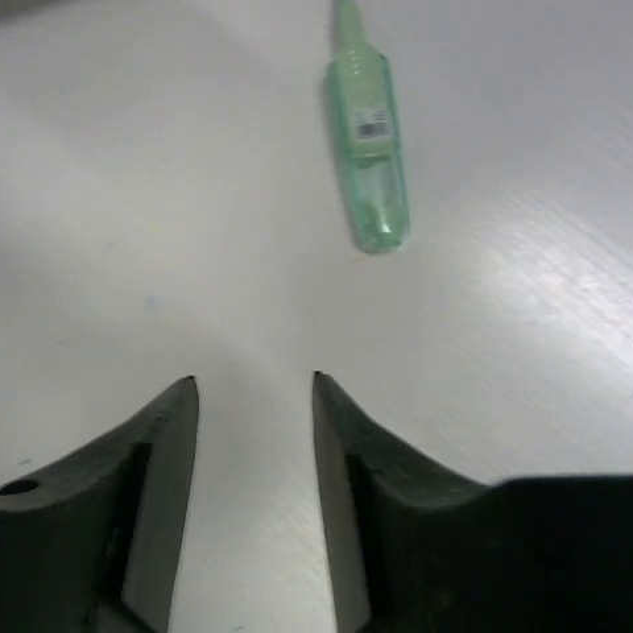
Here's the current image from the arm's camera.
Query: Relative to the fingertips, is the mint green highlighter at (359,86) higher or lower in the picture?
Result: higher
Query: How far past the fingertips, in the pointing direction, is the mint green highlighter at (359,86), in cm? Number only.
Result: 14.6
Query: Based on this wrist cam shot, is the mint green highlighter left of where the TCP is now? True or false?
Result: false
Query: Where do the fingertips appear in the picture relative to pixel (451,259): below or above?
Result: below
